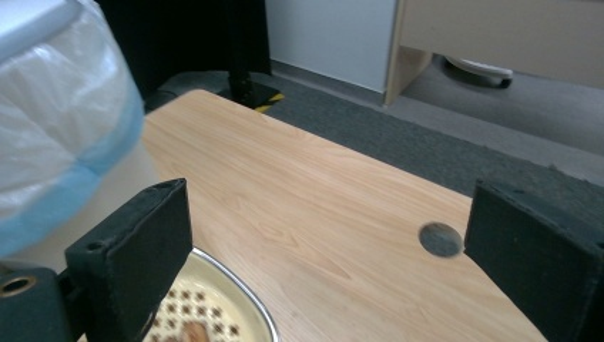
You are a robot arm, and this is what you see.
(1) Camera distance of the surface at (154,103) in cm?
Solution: 164.8
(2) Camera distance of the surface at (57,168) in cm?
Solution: 24.3
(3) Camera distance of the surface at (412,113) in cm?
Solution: 155.5
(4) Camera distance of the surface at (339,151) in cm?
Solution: 48.8
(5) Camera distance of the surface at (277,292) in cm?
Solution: 33.1
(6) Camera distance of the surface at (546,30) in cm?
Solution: 105.7
